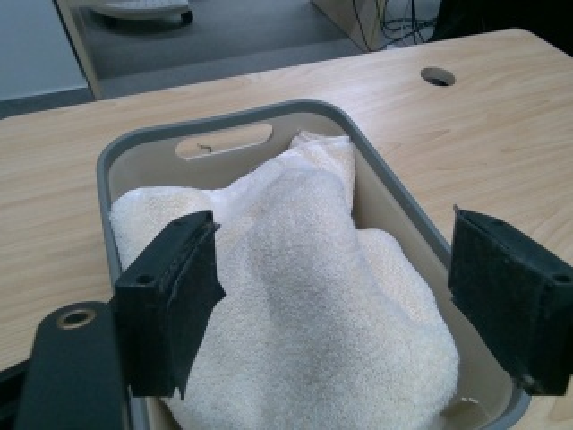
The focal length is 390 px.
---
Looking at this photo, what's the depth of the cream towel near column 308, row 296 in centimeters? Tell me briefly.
The depth is 16.8 cm.
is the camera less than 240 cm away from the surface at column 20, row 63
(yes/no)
yes
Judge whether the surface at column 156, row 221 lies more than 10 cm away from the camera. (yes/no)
yes
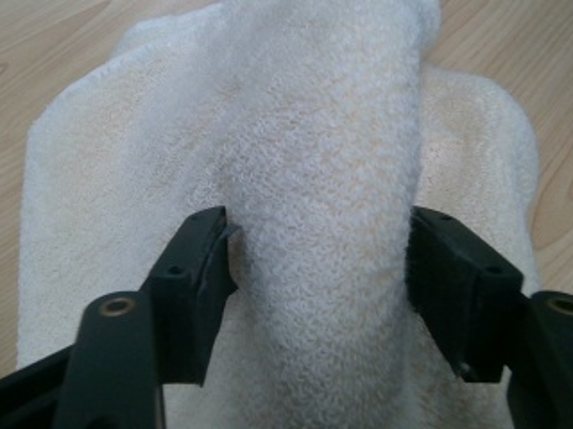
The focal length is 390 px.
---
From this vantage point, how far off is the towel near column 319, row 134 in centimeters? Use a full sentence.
The camera is 9.4 cm from the towel near column 319, row 134.
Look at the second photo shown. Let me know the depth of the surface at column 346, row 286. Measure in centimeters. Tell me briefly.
About 8.3 cm from the camera.
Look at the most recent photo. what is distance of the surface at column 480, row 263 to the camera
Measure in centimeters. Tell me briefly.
I'd estimate 7.5 cm.
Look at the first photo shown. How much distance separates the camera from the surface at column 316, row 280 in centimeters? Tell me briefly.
Maybe 16.6 cm.
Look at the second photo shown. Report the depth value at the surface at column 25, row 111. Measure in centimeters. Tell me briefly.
The depth is 20.4 cm.
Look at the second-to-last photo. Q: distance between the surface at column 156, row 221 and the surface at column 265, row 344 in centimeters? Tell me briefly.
Around 10.7 cm, point to point.
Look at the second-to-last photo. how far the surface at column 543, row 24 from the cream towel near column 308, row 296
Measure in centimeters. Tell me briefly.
Around 120.8 cm.
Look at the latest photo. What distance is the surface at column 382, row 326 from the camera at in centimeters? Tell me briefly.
Its depth is about 8.3 cm.
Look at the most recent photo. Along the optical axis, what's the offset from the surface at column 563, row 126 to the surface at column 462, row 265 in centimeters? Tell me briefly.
About -14.6 cm.
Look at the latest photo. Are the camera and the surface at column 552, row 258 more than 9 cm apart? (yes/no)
yes
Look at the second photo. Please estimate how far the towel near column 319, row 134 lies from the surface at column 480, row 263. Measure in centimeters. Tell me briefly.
Approximately 4.5 cm.
